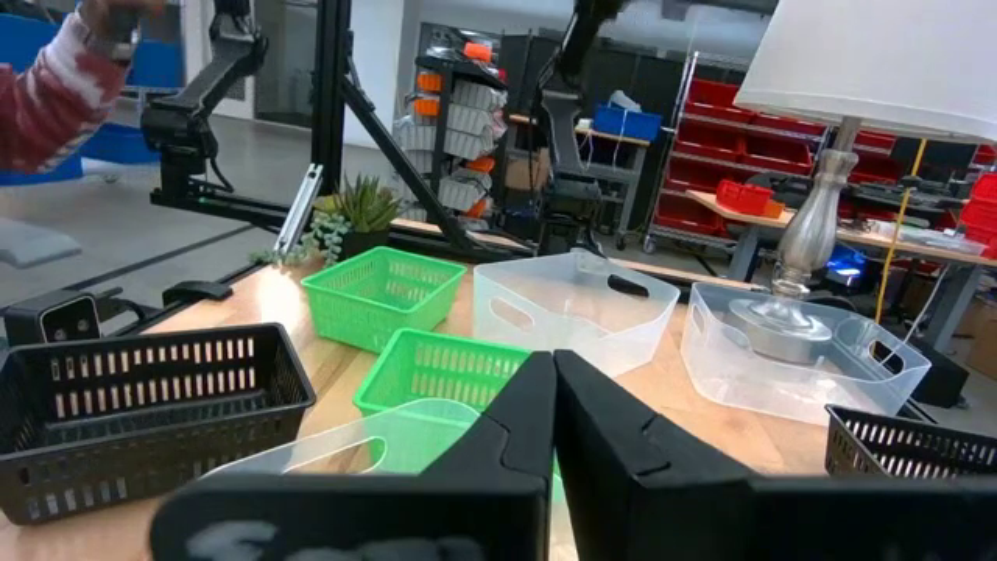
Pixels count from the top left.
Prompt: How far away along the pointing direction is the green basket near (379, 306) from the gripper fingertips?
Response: around 30.4 centimeters

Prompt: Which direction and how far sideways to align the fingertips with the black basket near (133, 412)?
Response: left: 25.6 centimeters

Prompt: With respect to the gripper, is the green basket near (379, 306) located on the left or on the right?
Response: left

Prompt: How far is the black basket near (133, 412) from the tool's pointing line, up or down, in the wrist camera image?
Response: down: 14.1 centimeters

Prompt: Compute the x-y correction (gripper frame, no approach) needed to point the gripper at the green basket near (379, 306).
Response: left: 11.5 centimeters, down: 11.4 centimeters

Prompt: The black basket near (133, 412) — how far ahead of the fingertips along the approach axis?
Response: around 18.7 centimeters

